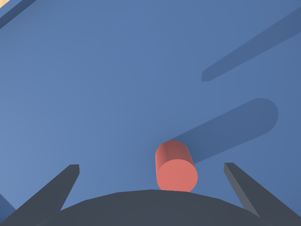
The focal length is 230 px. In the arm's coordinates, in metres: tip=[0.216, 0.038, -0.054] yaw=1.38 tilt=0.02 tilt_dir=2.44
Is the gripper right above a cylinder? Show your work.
Cylinder: pixel (175, 167)
Going straight down, the gripper lands at: (150, 139)
Error right in the picture ≈ 0.016 m
Error up in the picture ≈ -0.007 m
Picture right, in the arm's axes = (cos(yaw), sin(yaw)) = (cos(1.38), sin(1.38)) = (0.190, 0.982)
Picture up, in the arm's axes = (-sin(yaw), cos(yaw)) = (-0.982, 0.190)
Move = error right × picture right + error up × picture up = 0.016 × (0.190, 0.982) + (-0.007) × (-0.982, 0.190) = (0.010, 0.014) m
Goal = tip + move = (0.216, 0.038) + (0.010, 0.014) = (0.226, 0.052) m
Distance to move = √(0.010² + 0.014²) = 0.017 m
Lined up (within 0.02 m)? 0.017 < 0.02, so yes
